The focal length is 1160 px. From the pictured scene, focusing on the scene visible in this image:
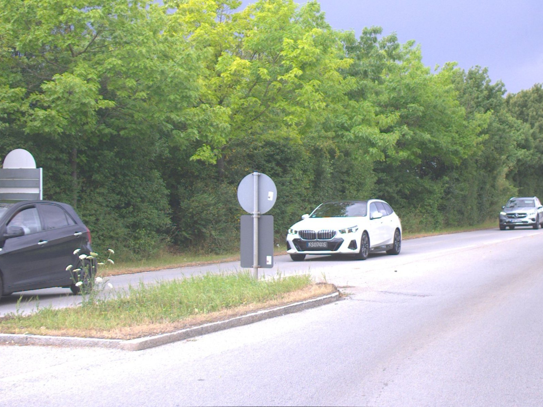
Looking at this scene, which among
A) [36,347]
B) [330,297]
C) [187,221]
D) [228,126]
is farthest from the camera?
[187,221]

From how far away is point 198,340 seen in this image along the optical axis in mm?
11207

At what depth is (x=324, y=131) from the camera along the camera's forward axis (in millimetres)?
40066

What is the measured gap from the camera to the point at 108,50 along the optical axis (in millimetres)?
27455

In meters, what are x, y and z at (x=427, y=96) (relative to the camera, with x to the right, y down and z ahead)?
(6.80, -4.64, 50.75)

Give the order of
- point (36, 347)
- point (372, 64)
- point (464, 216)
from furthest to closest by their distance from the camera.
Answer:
point (464, 216) > point (372, 64) > point (36, 347)

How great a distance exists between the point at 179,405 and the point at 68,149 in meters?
19.4

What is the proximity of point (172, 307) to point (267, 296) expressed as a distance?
7.09 feet

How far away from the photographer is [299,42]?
32.0 metres

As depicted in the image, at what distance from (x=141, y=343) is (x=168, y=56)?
56.7 ft

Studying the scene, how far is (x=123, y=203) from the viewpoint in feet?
92.5

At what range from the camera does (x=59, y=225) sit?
17083 millimetres

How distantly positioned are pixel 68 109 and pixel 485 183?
4144cm

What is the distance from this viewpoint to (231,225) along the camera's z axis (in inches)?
1292

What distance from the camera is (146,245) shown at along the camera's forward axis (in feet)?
94.9

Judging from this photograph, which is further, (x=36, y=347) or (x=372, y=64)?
(x=372, y=64)

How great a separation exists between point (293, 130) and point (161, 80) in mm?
11393

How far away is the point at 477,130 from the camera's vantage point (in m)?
54.5

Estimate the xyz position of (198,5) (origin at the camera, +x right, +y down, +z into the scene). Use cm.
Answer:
(-208, -560, 3311)

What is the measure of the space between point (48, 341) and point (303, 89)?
77.9 ft

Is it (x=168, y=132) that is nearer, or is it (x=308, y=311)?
(x=308, y=311)

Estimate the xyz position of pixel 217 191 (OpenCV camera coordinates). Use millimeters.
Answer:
(-1546, -335, 32951)

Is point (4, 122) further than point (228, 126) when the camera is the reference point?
No
